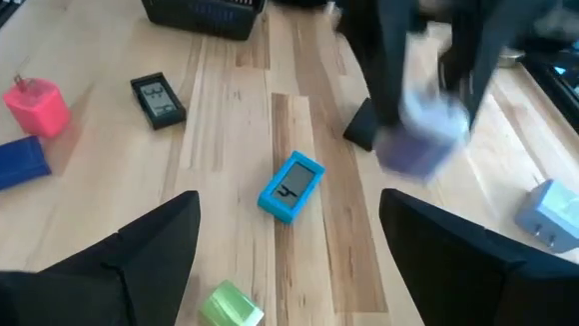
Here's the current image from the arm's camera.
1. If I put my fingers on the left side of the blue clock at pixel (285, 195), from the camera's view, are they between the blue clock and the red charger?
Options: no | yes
yes
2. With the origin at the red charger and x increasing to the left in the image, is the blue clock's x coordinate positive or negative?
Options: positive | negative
negative
